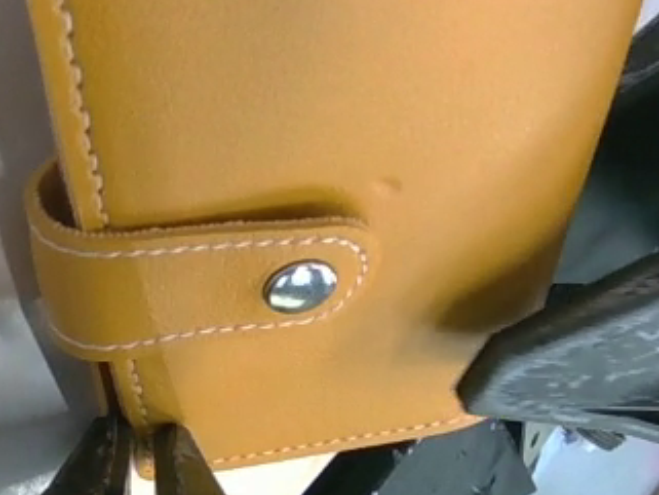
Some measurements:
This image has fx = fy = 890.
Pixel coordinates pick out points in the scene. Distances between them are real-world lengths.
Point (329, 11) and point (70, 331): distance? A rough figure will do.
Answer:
2 inches
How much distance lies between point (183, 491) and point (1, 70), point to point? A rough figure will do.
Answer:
2 inches
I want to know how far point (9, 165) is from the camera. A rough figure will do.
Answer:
4 inches
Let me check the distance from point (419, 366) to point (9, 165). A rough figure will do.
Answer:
3 inches
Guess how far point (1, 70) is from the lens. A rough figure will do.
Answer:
4 inches
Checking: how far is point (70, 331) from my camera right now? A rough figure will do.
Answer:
5 inches
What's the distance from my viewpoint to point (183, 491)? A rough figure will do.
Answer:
4 inches
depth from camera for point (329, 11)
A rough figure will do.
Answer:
4 inches
